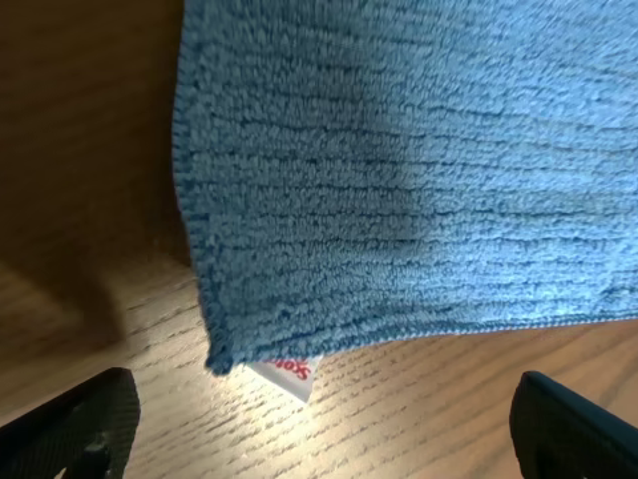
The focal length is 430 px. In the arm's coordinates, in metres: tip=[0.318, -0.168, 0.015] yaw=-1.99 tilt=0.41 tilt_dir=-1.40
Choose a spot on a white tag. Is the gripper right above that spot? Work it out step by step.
White tag: at (289, 373)
Going straight down, the gripper lands at: (288, 348)
Offset right in the image ≈ 0.000 m
Offset up in the image ≈ -0.008 m
Image right, in the arm's axes = (cos(yaw), sin(yaw)) = (cos(-1.99), sin(-1.99)) = (-0.407, -0.913)
Image up, in the arm's axes = (-sin(yaw), cos(yaw)) = (0.913, -0.407)
Move = offset right * image right + offset up * image up = 0.000 * (-0.407, -0.913) + (-0.008) * (0.913, -0.407) = (-0.007, 0.003) m
Goal = tip + move = (0.318, -0.168) + (-0.007, 0.003) = (0.311, -0.165) m
Distance to move = sqrt((-0.007)^2 + 0.003^2) = 0.008 m
Lined up (within 0.02 m)? 0.008 < 0.02, so yes
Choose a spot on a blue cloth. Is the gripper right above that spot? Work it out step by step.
Blue cloth: at (457, 161)
Going straight down, the gripper lands at: (288, 348)
Offset right in the image ≈ 0.050 m
Offset up in the image ≈ 0.048 m
Image right, in the arm's axes = (cos(yaw), sin(yaw)) = (cos(-1.99), sin(-1.99)) = (-0.407, -0.913)
Image up, in the arm's axes = (-sin(yaw), cos(yaw)) = (0.913, -0.407)
Move = offset right * image right + offset up * image up = 0.050 * (-0.407, -0.913) + 0.048 * (0.913, -0.407) = (0.023, -0.065) m
Goal = tip + move = (0.318, -0.168) + (0.023, -0.065) = (0.341, -0.233) m
Distance to move = sqrt(0.023^2 + (-0.065)^2) = 0.069 m
Lined up (within 0.02 m)? 0.069 >= 0.02, so no
